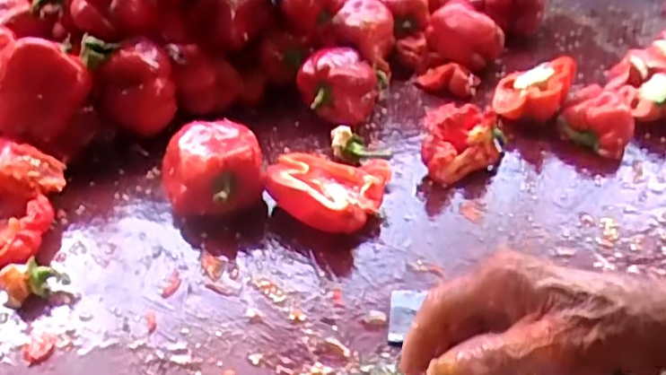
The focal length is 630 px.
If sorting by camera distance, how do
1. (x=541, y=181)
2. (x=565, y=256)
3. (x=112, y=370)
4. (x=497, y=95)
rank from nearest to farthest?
(x=112, y=370) < (x=565, y=256) < (x=541, y=181) < (x=497, y=95)

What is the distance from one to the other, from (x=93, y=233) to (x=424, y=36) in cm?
52.1

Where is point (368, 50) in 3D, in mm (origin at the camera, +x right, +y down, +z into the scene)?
(49, -190, 879)

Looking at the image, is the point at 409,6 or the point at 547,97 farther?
the point at 409,6

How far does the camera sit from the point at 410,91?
2.810ft

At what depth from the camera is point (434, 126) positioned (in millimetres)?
711

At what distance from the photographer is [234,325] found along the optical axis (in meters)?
0.57

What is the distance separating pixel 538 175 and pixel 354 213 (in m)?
0.22

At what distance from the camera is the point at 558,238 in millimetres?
631

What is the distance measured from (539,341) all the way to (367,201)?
0.35 meters

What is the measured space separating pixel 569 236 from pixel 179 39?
0.53m

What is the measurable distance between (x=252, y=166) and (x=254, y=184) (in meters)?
0.02

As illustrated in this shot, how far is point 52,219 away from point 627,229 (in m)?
0.59

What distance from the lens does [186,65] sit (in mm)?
816

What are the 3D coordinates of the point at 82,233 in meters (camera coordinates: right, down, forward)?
(-0.261, 0.048, 0.661)

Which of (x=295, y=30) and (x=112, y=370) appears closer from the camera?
(x=112, y=370)

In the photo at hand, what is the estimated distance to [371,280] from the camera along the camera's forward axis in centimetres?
60.4

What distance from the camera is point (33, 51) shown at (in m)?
0.69

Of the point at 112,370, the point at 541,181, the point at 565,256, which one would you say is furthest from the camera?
the point at 541,181

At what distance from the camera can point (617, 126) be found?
723 mm

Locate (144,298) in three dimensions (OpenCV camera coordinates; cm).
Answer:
(-17.5, 10.3, 59.0)

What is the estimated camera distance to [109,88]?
0.74m
